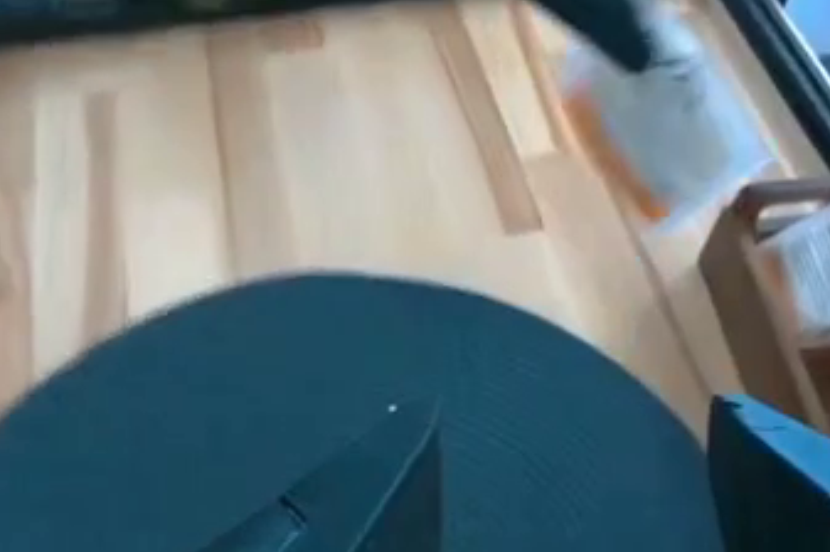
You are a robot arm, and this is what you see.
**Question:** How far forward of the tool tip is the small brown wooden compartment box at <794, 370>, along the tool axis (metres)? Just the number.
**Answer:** 0.232

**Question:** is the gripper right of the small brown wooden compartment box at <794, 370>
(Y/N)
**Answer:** N

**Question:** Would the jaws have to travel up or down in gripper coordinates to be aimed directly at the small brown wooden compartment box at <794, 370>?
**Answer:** down

